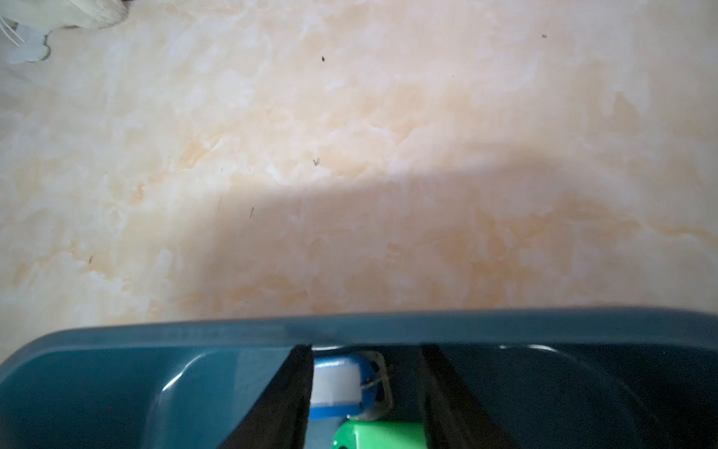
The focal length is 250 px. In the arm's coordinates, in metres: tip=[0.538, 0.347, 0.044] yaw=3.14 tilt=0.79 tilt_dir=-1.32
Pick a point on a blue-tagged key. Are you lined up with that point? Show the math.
Blue-tagged key: at (336, 384)
Spot straight below the gripper: (372, 355)
Error right in the picture ≈ -0.016 m
Error up in the picture ≈ -0.011 m
Picture right, in the arm's axes = (cos(yaw), sin(yaw)) = (cos(3.14), sin(3.14)) = (-1.000, 0.002)
Picture up, in the arm's axes = (-sin(yaw), cos(yaw)) = (-0.002, -1.000)
Move = error right × picture right + error up × picture up = -0.016 × (-1.000, 0.002) + (-0.011) × (-0.002, -1.000) = (0.016, 0.011) m
Goal = tip + move = (0.538, 0.347) + (0.016, 0.011) = (0.554, 0.358) m
Distance to move = √(0.016² + 0.011²) = 0.019 m
Lined up (within 0.02 m)? 0.019 < 0.02, so yes
